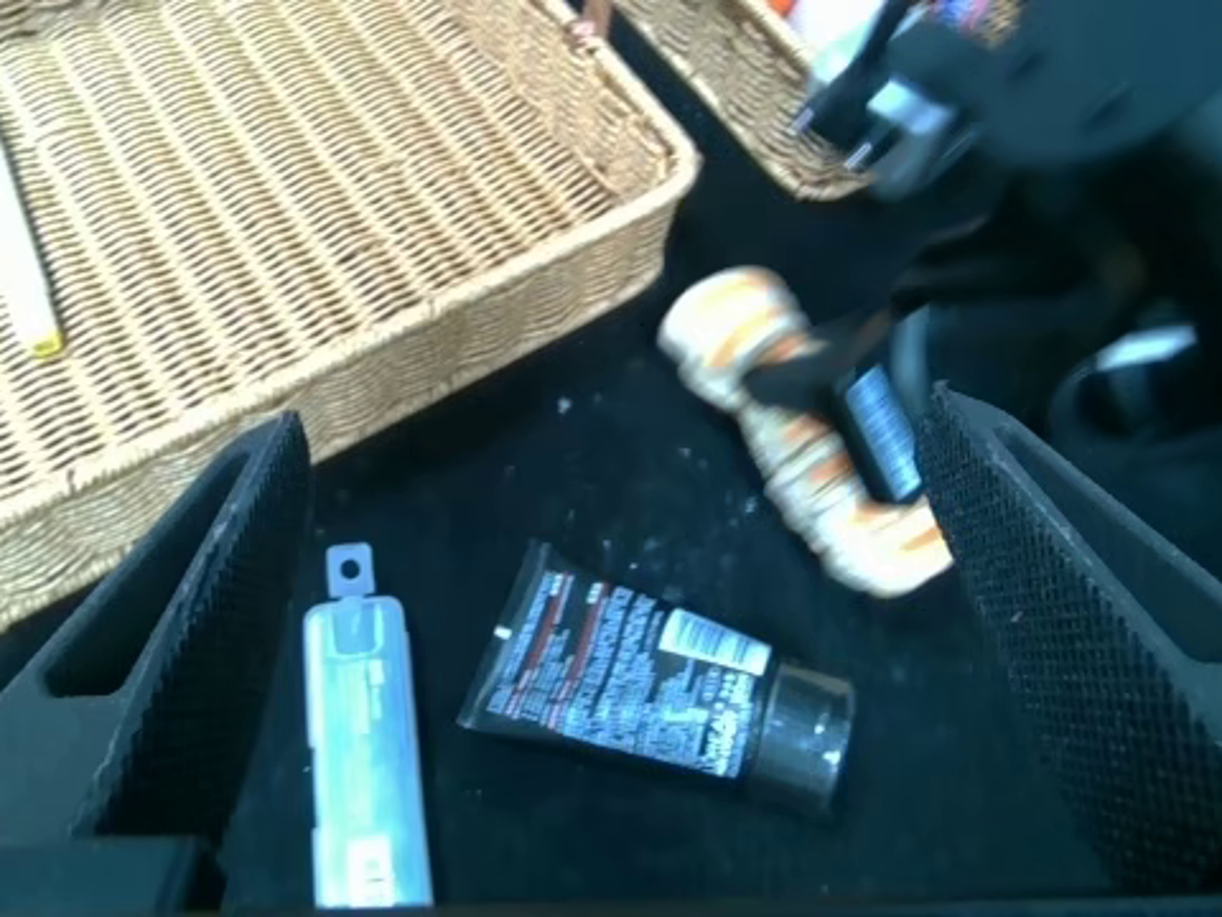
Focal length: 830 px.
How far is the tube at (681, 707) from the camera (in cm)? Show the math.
True size ≈ 12.7 cm
Edges: (496, 632), (838, 771)
Apparent size = sqrt((838 - 496)^2 + (771 - 632)^2) = 369 px
Depth = focal length * true size / apparent size = 830 * 12.7 / 369 = 28.6 cm
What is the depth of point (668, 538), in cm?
33.9
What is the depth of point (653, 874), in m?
0.283
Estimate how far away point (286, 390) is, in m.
0.281
